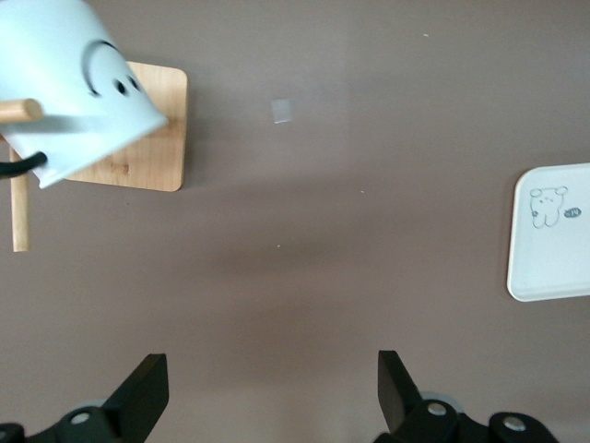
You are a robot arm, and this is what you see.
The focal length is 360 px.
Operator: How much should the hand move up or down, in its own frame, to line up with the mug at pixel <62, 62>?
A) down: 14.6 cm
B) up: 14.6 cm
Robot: B
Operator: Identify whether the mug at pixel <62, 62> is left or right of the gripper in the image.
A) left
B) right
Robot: A
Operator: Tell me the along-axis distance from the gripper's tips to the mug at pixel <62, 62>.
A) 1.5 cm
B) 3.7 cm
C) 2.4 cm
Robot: B
